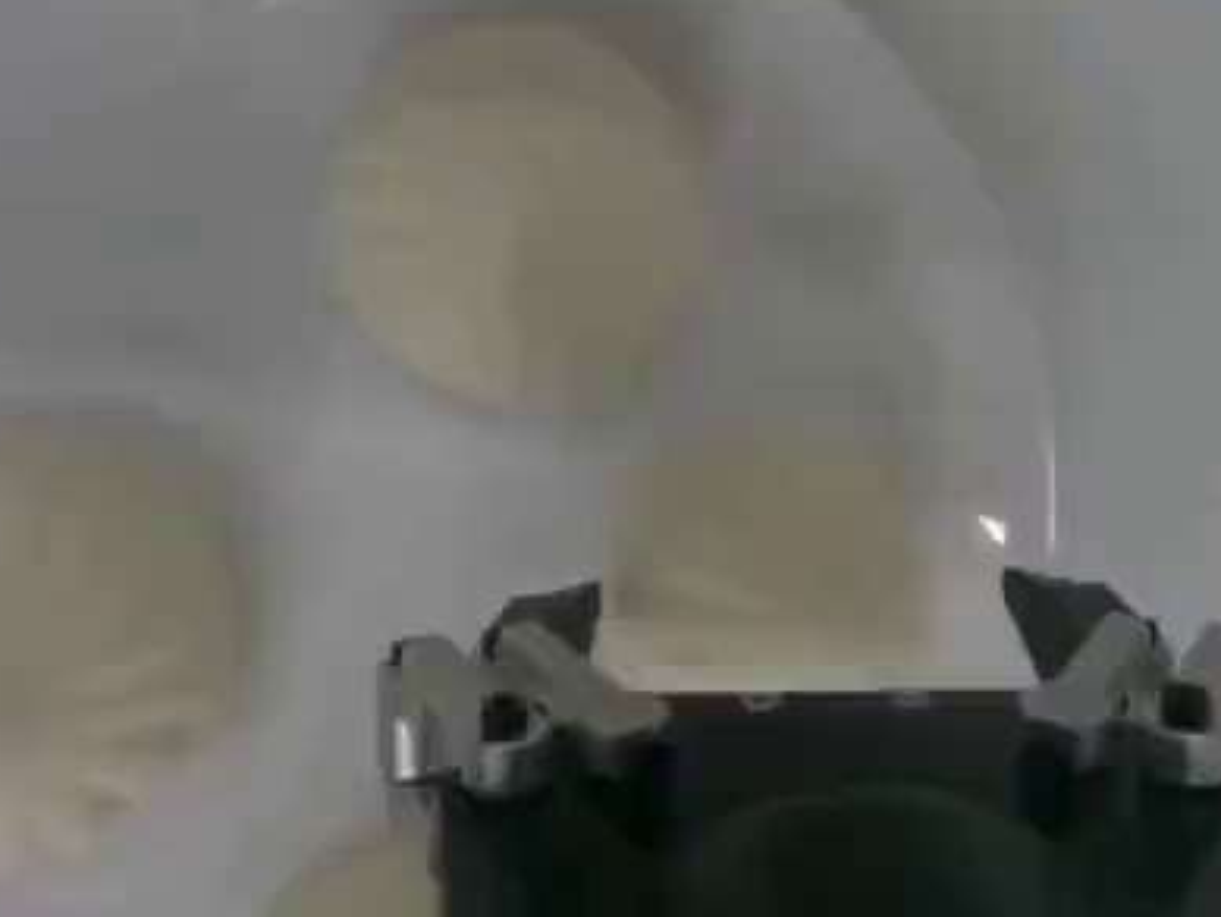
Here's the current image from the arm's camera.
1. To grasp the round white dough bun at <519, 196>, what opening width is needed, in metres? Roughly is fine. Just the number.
0.08
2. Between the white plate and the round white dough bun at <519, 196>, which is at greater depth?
round white dough bun
